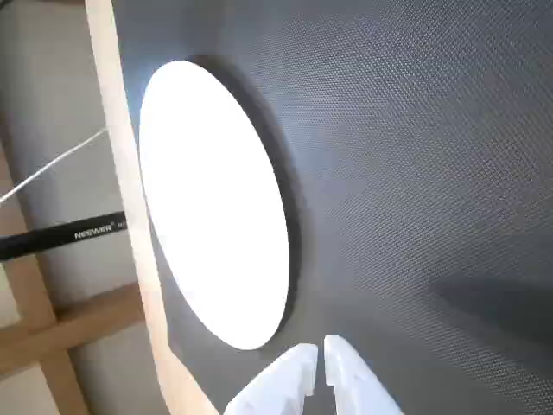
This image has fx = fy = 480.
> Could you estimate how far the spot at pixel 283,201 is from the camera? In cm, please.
The spot at pixel 283,201 sits about 18.9 cm away.
